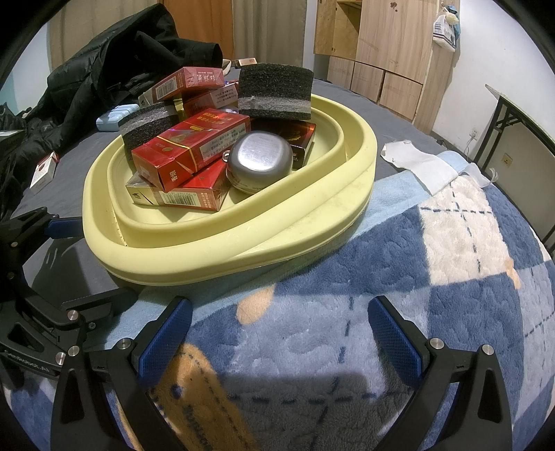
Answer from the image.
(1) How far apart, point to point, are the surface at (190, 201) and the surface at (187, 95)?
Solution: 12.3 cm
(2) Distance, the surface at (210, 299) to the surface at (372, 71)?
Solution: 196.2 cm
(3) I'm trying to tell which is farther from the camera, the surface at (246, 224) or the surface at (290, 55).
Solution: the surface at (290, 55)
(4) Need depth of the surface at (210, 299) from the camera.
Solution: 10.8 cm
(5) Which has the larger depth value, the surface at (162, 172) or the surface at (372, 71)?
Solution: the surface at (372, 71)
(6) Estimate the real-world distance between the surface at (246, 224) and the surface at (162, 172).
Solution: 7.4 cm
(7) So is the surface at (187, 95) further from the camera than 10 cm, would you say?
Solution: yep
(8) From where this photo was taken, how far away is the surface at (190, 201)?
Solution: 14.5 cm
